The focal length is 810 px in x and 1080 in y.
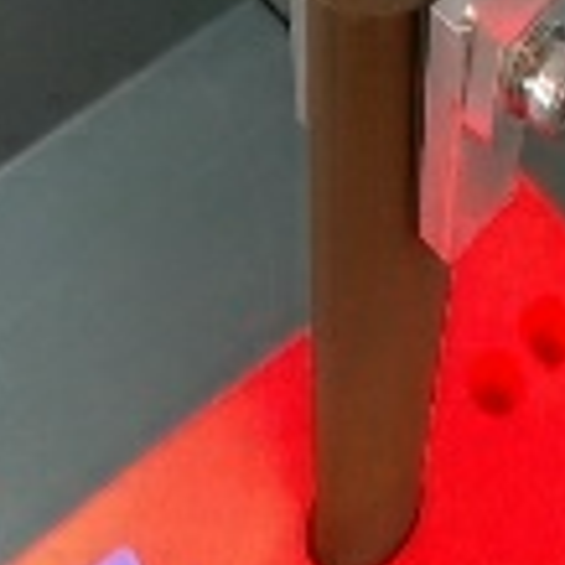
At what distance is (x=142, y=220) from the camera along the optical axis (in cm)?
34.5

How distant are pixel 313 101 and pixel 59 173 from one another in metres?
0.248

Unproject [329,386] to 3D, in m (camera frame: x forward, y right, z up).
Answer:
(0.175, 0.010, -0.017)

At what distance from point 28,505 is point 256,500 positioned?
9.8cm

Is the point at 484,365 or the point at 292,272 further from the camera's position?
the point at 292,272

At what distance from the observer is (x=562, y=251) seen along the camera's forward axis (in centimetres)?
27.0

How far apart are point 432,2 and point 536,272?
0.165m

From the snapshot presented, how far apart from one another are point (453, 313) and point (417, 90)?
0.466 ft

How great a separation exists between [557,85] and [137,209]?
0.258 metres

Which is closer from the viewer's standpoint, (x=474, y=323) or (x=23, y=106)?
(x=474, y=323)

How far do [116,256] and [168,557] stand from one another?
134mm

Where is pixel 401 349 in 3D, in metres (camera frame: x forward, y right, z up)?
(0.163, 0.024, -0.010)

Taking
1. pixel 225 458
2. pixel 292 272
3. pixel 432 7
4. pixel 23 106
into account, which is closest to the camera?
pixel 432 7

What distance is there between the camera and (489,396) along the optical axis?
0.850ft

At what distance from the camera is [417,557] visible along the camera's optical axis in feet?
0.729

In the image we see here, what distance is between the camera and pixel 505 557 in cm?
22.1

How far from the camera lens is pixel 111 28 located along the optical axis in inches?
14.58

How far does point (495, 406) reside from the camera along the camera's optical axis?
0.853ft

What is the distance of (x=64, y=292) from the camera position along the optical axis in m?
0.329

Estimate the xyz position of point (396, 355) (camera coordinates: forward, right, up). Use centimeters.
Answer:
(16.3, 2.3, -1.1)

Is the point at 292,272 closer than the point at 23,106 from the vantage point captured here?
Yes

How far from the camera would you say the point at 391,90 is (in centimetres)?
12.3

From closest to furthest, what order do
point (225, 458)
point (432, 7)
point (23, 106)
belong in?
point (432, 7) → point (225, 458) → point (23, 106)
